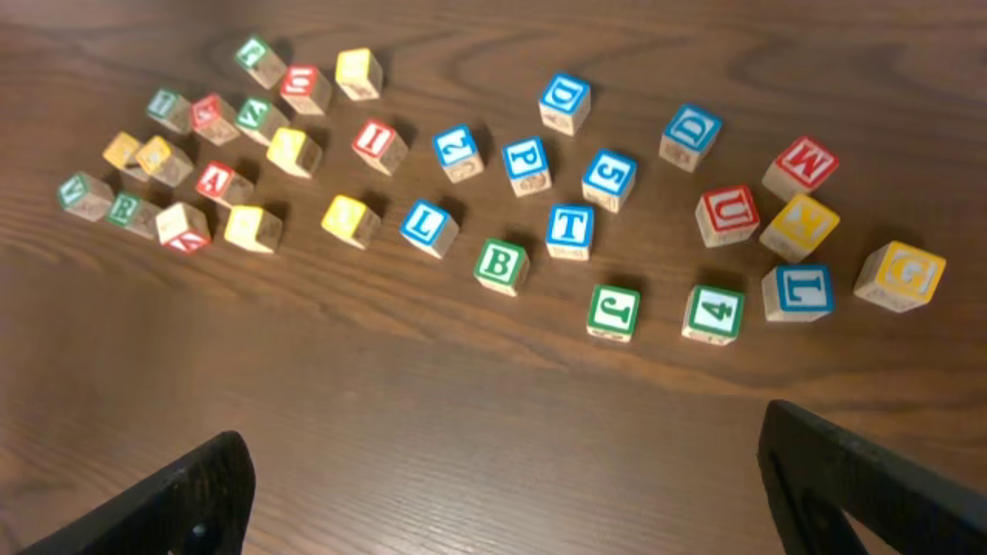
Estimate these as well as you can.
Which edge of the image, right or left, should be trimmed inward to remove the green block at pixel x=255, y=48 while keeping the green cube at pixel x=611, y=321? left
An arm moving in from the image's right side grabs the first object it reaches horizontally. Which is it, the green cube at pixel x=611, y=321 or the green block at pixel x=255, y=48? the green cube
